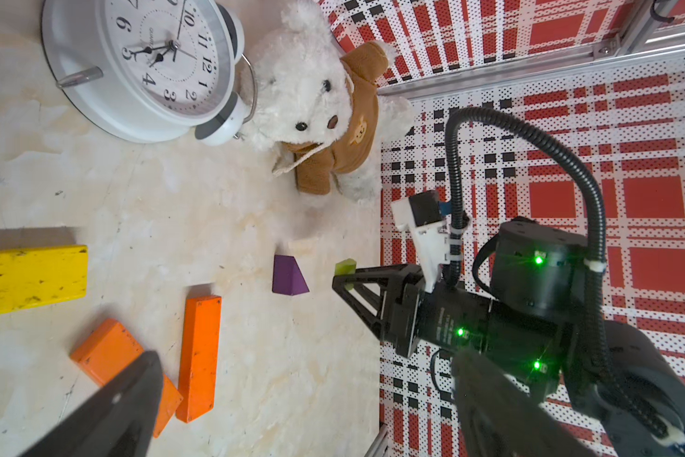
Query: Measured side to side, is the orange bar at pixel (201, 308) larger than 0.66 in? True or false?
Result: true
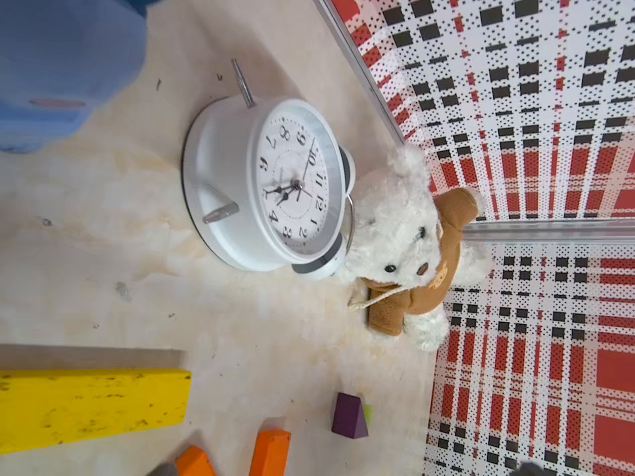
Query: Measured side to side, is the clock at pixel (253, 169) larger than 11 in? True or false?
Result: false
